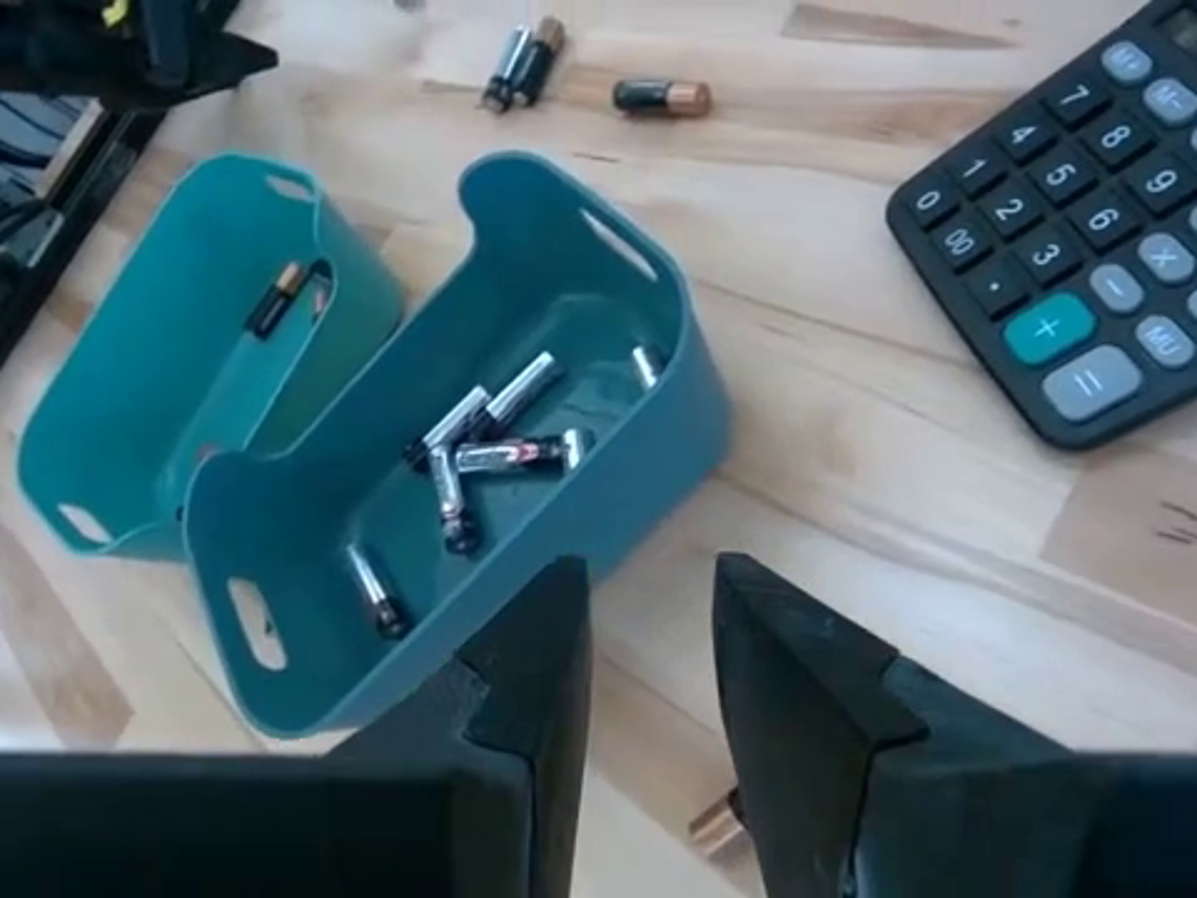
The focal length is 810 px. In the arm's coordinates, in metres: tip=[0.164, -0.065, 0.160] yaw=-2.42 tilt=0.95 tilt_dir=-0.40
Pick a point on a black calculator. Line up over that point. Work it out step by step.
Black calculator: pixel (1125, 233)
Going straight down, the gripper lands at: (898, 740)
Offset right in the picture ≈ 0.093 m
Offset up in the picture ≈ 0.133 m
Picture right, in the arm's axes = (cos(yaw), sin(yaw)) = (cos(-2.42), sin(-2.42)) = (-0.751, -0.661)
Picture up, in the arm's axes = (-sin(yaw), cos(yaw)) = (0.661, -0.751)
Move = offset right × picture right + offset up × picture up = 0.093 × (-0.751, -0.661) + 0.133 × (0.661, -0.751) = (0.018, -0.161) m
Goal = tip + move = (0.164, -0.065) + (0.018, -0.161) = (0.182, -0.226) m
Distance to move = √(0.018² + (-0.161)²) = 0.162 m
Lined up to begin with (within 0.02 m)? 0.162 ≥ 0.02, so no
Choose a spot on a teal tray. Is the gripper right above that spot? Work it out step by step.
Teal tray: pixel (178, 387)
Going straight down, the gripper lands at: (898, 740)
Offset right in the picture ≈ -0.354 m
Offset up in the picture ≈ 0.212 m
Picture right, in the arm's axes = (cos(yaw), sin(yaw)) = (cos(-2.42), sin(-2.42)) = (-0.751, -0.661)
Picture up, in the arm's axes = (-sin(yaw), cos(yaw)) = (0.661, -0.751)
Move = offset right × picture right + offset up × picture up = -0.354 × (-0.751, -0.661) + 0.212 × (0.661, -0.751) = (0.406, 0.075) m
Goal = tip + move = (0.164, -0.065) + (0.406, 0.075) = (0.570, 0.010) m
Distance to move = √(0.406² + 0.075²) = 0.413 m
Lined up (within 0.02 m)? 0.413 ≥ 0.02, so no
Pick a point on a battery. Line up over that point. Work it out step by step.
Battery: pixel (644, 98)
Going straight down, the gripper lands at: (898, 740)
Offset right in the picture ≈ -0.060 m
Offset up in the picture ≈ 0.287 m
Picture right, in the arm's axes = (cos(yaw), sin(yaw)) = (cos(-2.42), sin(-2.42)) = (-0.751, -0.661)
Picture up, in the arm's axes = (-sin(yaw), cos(yaw)) = (0.661, -0.751)
Move = offset right × picture right + offset up × picture up = -0.060 × (-0.751, -0.661) + 0.287 × (0.661, -0.751) = (0.235, -0.176) m
Goal = tip + move = (0.164, -0.065) + (0.235, -0.176) = (0.399, -0.241) m
Distance to move = √(0.235² + (-0.176)²) = 0.294 m
Lined up to begin with (within 0.02 m)? 0.294 ≥ 0.02, so no
